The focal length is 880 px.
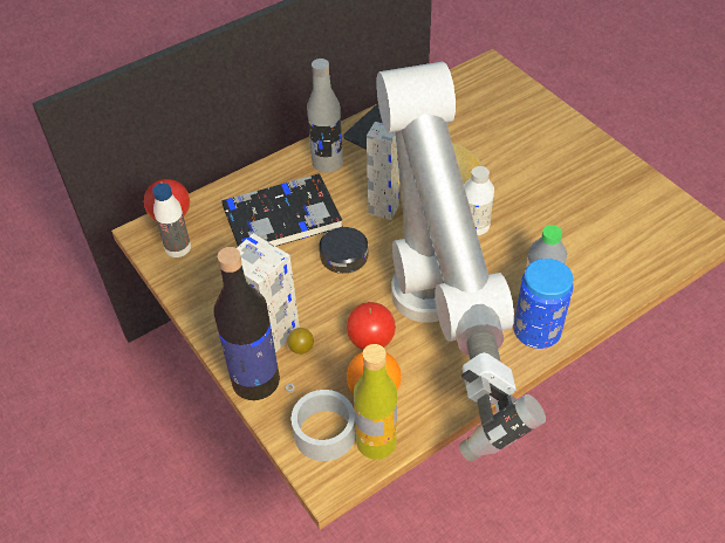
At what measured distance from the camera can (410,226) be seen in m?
1.361

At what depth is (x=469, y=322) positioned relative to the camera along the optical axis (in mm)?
1264

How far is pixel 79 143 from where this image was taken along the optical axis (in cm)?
172.6

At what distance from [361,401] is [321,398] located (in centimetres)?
14.4

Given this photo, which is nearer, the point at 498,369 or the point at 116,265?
the point at 498,369

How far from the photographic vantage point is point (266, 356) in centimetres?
129.7

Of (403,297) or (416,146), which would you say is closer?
(416,146)

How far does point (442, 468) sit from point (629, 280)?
680 millimetres

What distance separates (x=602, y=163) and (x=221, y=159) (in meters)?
0.830

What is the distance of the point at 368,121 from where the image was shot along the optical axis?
176.8 centimetres

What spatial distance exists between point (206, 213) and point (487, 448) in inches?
29.11

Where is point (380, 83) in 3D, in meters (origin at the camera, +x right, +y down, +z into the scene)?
(0.025, -0.272, 1.278)

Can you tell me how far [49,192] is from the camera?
8.344 feet

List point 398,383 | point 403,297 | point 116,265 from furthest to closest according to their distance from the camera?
point 116,265 > point 403,297 > point 398,383

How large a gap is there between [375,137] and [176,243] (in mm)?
393

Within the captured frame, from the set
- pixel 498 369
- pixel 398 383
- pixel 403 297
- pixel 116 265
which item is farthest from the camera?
pixel 116 265

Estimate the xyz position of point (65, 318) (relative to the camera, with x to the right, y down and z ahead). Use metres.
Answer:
(-0.760, 0.121, 2.248)

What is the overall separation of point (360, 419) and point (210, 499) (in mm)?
822

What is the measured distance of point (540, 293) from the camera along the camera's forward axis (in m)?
1.310

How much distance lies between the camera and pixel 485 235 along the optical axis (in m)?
1.574

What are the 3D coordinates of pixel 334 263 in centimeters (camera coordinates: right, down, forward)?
(-4.8, -1.3, 150.5)

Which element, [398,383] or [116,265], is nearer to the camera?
[398,383]

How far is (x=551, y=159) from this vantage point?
5.562 ft
